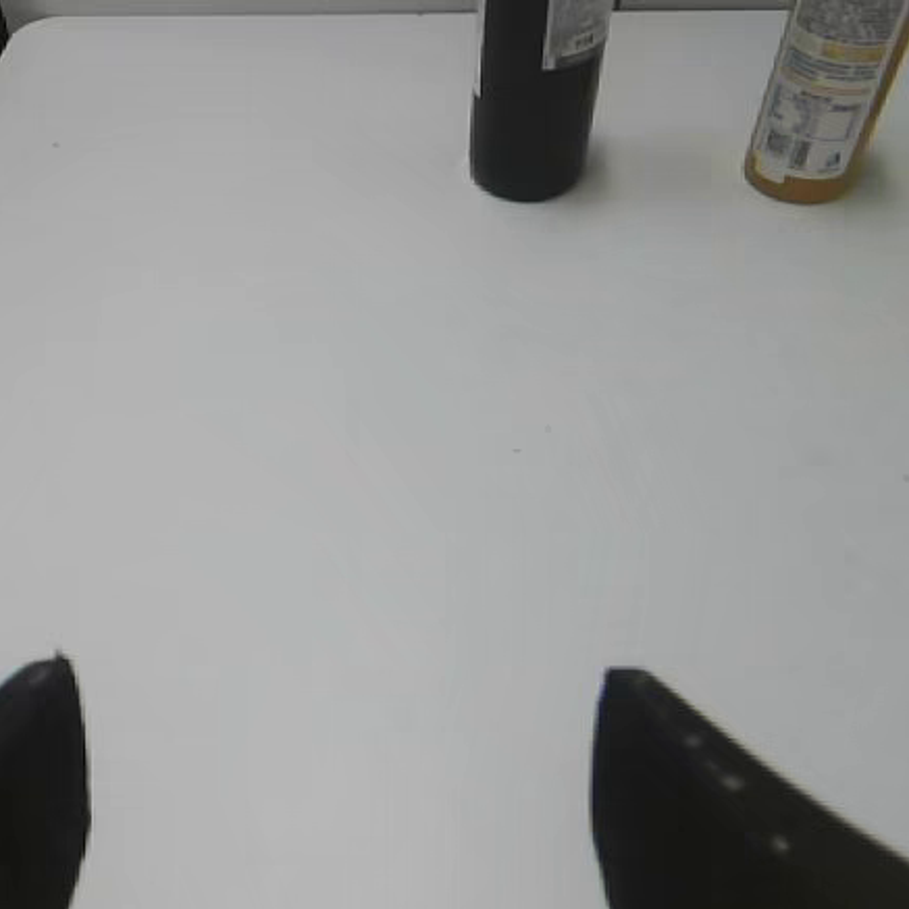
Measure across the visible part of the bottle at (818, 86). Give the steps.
Physical span ≈ 5.0 cm
Edge pixels: (774, 70), (879, 110)
Span in pixels = √((879 − 774)² + (110 − 70)²) = 112 px
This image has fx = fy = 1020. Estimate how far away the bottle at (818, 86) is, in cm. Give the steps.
Depth = focal length × physical span / span in pixels = 1020 × 5.0 / 112 = 45.5 cm
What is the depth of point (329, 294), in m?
0.495
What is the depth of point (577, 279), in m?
0.487
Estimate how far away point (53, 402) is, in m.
0.462
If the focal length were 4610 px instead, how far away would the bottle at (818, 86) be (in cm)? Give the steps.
Depth = focal length × physical span / span in pixels = 4610 × 5.0 / 112 = 205.8 cm
